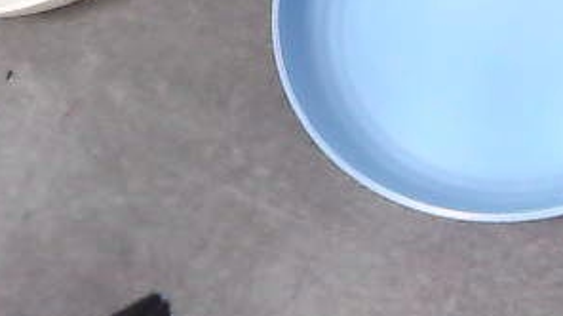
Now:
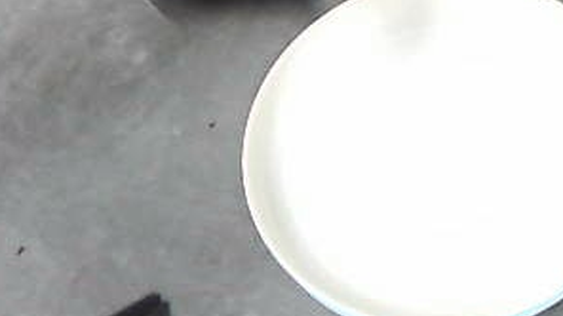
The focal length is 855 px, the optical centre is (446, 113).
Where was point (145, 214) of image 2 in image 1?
[144, 41]
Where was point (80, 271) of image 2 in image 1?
[71, 104]
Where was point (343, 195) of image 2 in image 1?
[374, 32]
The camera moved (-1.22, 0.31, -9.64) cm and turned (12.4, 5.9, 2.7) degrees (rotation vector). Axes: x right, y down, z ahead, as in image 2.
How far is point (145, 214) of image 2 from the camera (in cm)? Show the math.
Match in image 1: (144, 41)
Lens distortion: small
Corrected for the turn = (144, 41) rotated by (-12.4, -5.9, -2.7) degrees = (39, 245)
Shift in x = 39 − 145 = -106 px
Pixels from centre = 39 − 446 = -407 px
Depth = (focal length × move right − pixels from centre × move ahead) ÷ shift = (855 × (-1.22) − (-407) × (-9.64)) ÷ (-106) = (-1043.1 − 3923.48) ÷ (-106) = -4966.58 ÷ (-106) = 46.9 cm
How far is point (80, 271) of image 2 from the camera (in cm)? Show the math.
Match in image 1: (71, 104)
Lens distortion: small
Corrected for the turn = (71, 104) rotated by (-12.4, -5.9, -2.7) degrees = (-46, 318)
Shift in x = -46 − 80 = -126 px
Pixels from centre = -46 − 446 = -492 px
Depth = (focal length × move right − pixels from centre × move ahead) ÷ shift = (855 × (-1.22) − (-492) × (-9.64)) ÷ (-126) = (-1043.1 − 4742.88) ÷ (-126) = -5785.98 ÷ (-126) = 45.9 cm
